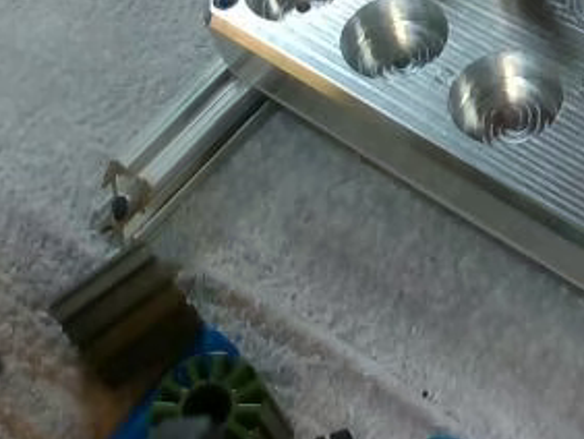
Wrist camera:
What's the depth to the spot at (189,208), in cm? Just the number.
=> 50.4
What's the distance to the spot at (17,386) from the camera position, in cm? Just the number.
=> 48.1
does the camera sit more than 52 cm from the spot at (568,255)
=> No
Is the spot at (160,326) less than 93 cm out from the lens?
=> Yes
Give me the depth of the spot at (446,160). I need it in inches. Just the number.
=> 16.9
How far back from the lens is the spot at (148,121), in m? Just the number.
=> 0.532
